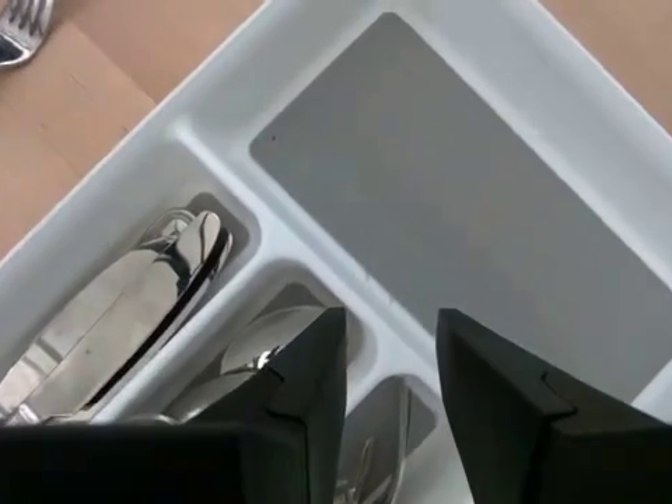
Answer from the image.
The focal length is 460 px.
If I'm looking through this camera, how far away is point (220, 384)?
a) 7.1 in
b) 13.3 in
a
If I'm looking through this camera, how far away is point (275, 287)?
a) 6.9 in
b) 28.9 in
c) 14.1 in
a
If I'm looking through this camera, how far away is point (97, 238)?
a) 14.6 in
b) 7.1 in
b
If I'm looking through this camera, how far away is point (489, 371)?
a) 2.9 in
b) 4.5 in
a
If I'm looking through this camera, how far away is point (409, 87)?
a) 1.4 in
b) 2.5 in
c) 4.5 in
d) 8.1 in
d
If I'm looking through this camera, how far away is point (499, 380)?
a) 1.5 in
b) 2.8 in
b
